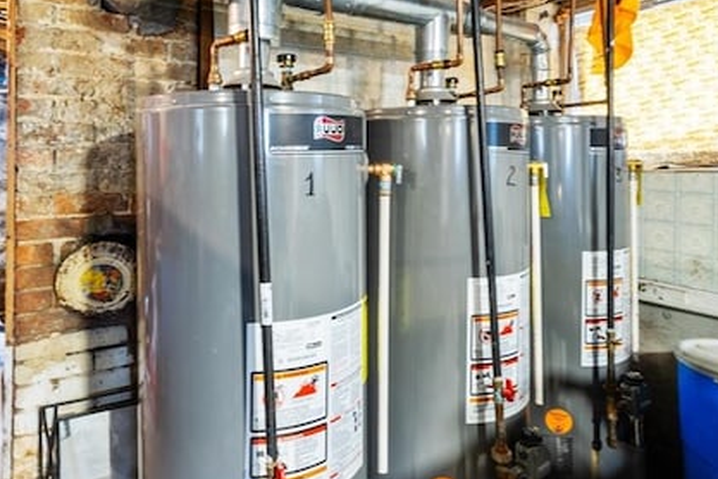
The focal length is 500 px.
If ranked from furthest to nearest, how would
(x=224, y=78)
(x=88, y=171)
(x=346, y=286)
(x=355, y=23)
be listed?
(x=355, y=23)
(x=224, y=78)
(x=88, y=171)
(x=346, y=286)

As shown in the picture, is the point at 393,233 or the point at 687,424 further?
the point at 687,424

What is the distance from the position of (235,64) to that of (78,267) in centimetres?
89

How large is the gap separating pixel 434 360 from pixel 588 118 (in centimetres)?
115

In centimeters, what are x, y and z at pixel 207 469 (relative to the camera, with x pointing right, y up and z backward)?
(-33, -49, -108)

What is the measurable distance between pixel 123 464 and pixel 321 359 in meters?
0.94

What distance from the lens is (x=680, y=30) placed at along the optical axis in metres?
2.44

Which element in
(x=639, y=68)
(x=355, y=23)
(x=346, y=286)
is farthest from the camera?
(x=639, y=68)

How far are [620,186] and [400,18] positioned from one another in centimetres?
111

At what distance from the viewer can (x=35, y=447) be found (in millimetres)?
1454

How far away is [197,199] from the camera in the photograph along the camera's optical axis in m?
1.03

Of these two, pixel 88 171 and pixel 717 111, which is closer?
pixel 88 171

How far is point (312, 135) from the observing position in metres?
1.07

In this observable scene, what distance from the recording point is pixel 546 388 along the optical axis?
6.72 feet

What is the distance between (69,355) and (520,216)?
1.49m

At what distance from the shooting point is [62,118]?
1.41 metres

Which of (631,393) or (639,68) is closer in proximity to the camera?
(631,393)

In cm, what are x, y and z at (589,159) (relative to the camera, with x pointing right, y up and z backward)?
(86, 31, -204)

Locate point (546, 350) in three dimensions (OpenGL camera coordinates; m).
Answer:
(0.68, -0.41, -2.04)

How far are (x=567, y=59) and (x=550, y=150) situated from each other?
2.81ft

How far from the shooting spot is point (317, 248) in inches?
43.8

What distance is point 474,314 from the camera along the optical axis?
5.11 feet

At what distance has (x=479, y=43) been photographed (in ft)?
4.90
